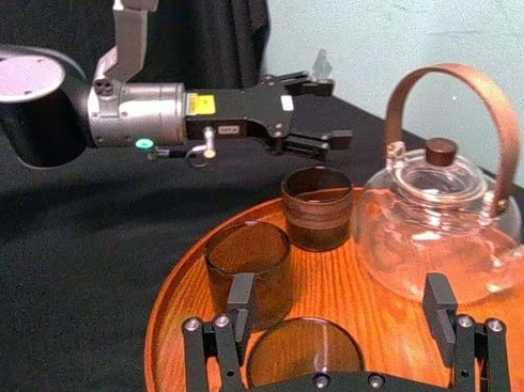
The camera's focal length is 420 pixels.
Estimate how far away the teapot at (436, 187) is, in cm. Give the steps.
Physical size ≈ 18.6 cm
Edge pixels: (398, 85), (479, 298)
Size in pixels = √((479 − 398)² + (298 − 85)²) = 228 px
Distance = focal length × physical size / size in pixels = 420 × 18.6 / 228 = 34.3 cm
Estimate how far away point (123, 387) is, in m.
0.290
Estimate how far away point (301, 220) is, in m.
0.399
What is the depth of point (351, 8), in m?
0.746
